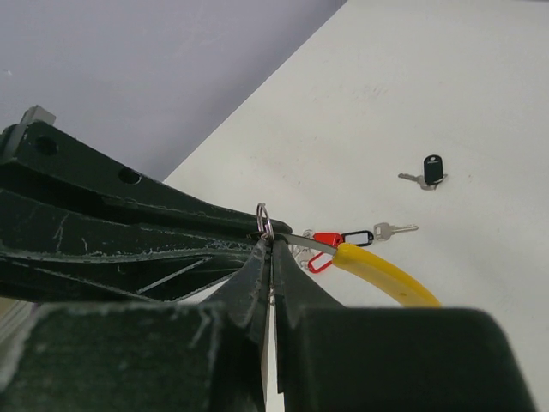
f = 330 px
### From the camera's point of view, is the spot at 397,282 more than 8.6 centimetres away?
Yes

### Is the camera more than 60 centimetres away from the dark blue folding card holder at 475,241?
No dark blue folding card holder in this image

### Where along the depth axis is the spot at 413,18, counting from the camera, in cm? Just the number.
59.8

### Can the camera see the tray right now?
No

### Where in the image do you see a black tag, and how far from the camera (in cm)?
356,236, 43.0 centimetres

